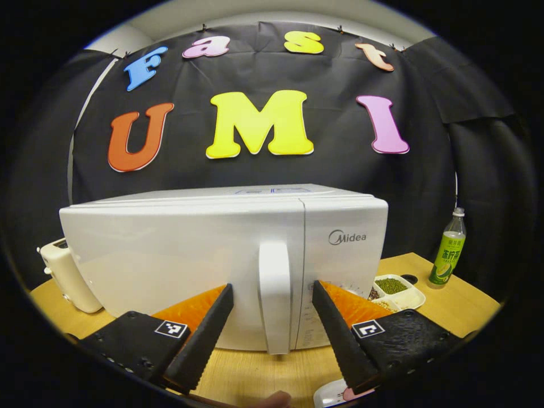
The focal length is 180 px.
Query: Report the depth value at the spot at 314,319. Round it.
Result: Approximately 5 inches.
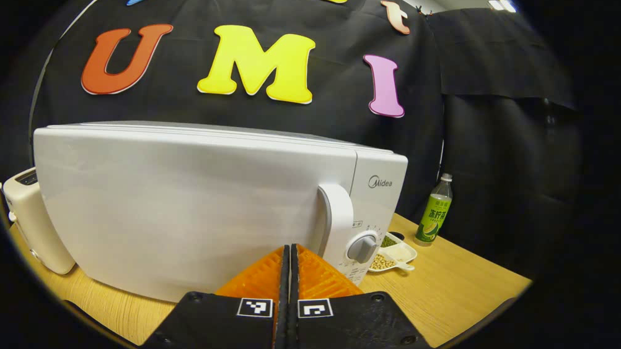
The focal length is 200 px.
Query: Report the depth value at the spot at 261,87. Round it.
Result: Approximately 20 inches.
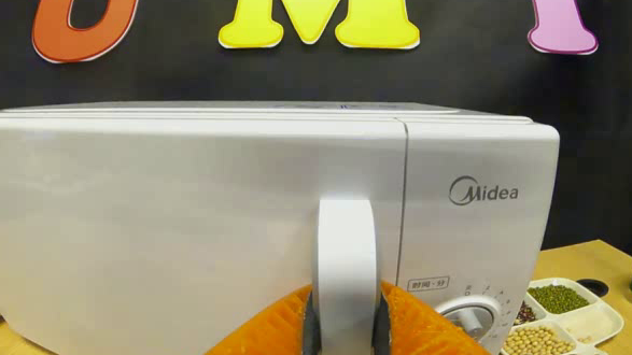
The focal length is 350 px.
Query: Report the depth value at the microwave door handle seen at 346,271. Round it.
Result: Approximately 4 inches.
